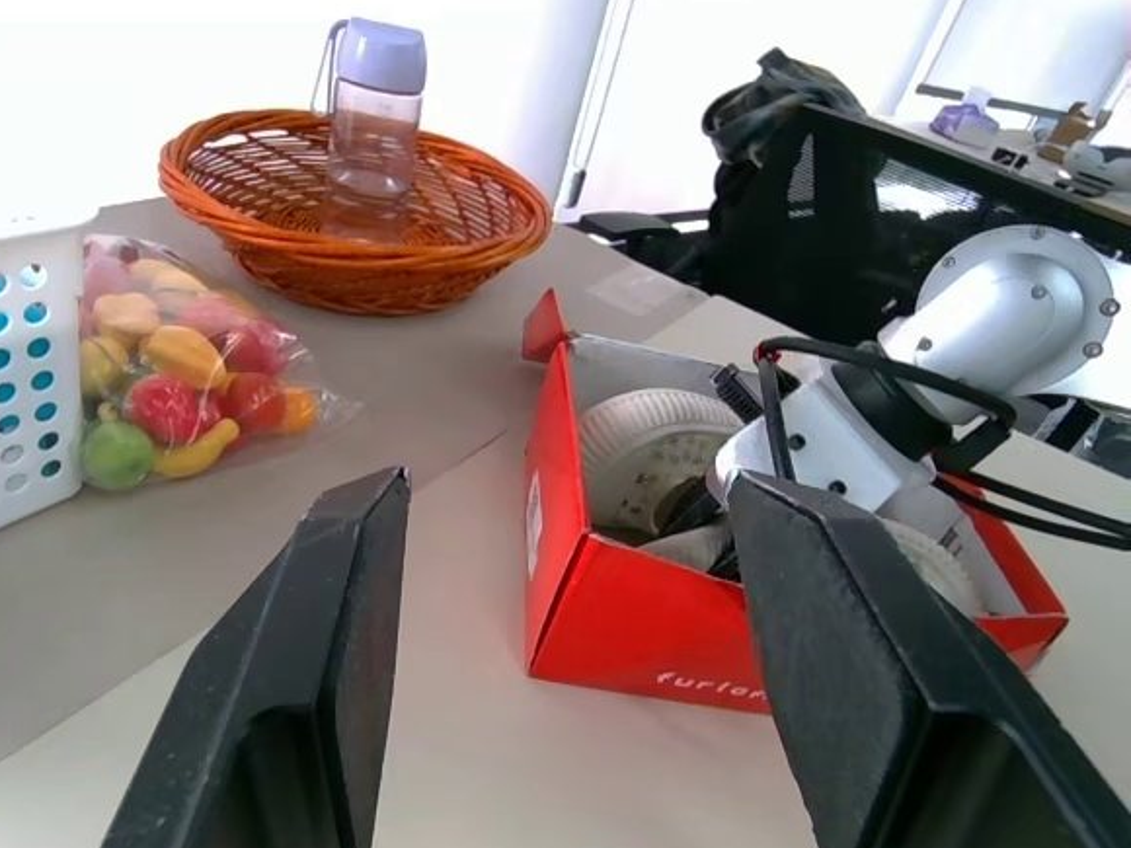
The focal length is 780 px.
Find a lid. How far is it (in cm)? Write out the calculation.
Pixel: (379, 55)
Edges: (339, 47), (425, 65)
Size in pixels = √((425 - 339)² + (65 - 47)²) = 88 px
Actual size ≈ 5.1 cm
Distance from the camera = focal length × actual size / size in pixels = 780 × 5.1 / 88 = 45.2 cm
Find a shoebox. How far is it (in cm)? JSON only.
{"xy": [621, 620], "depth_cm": 27.6}
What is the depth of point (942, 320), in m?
0.260
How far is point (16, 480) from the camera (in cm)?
29.6
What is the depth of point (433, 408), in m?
0.437
